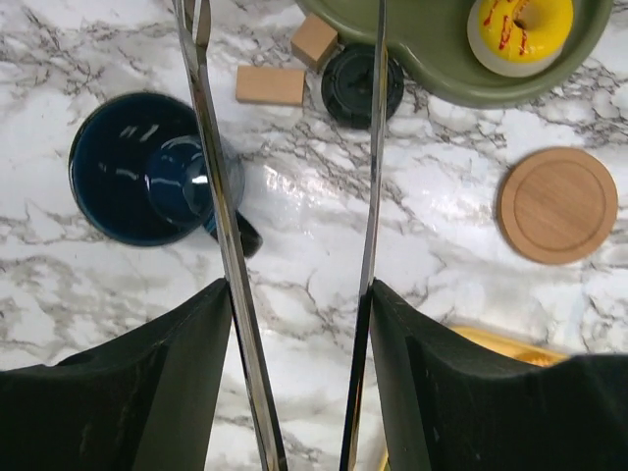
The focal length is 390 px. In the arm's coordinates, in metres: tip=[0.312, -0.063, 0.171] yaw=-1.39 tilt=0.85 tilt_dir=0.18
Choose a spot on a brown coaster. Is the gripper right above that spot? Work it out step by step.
Brown coaster: at (556, 205)
Going straight down, the gripper lands at: (309, 259)
Offset right in the picture ≈ 0.190 m
Offset up in the picture ≈ 0.042 m
Picture right, in the arm's axes = (cos(yaw), sin(yaw)) = (cos(-1.39), sin(-1.39)) = (0.180, -0.984)
Picture up, in the arm's axes = (-sin(yaw), cos(yaw)) = (0.984, 0.180)
Move = offset right × picture right + offset up × picture up = 0.190 × (0.180, -0.984) + 0.042 × (0.984, 0.180) = (0.076, -0.179) m
Goal = tip + move = (0.312, -0.063) + (0.076, -0.179) = (0.388, -0.242) m
Distance to move = √(0.076² + (-0.179)²) = 0.194 m
Lined up (within 0.02 m)? 0.194 ≥ 0.02, so no
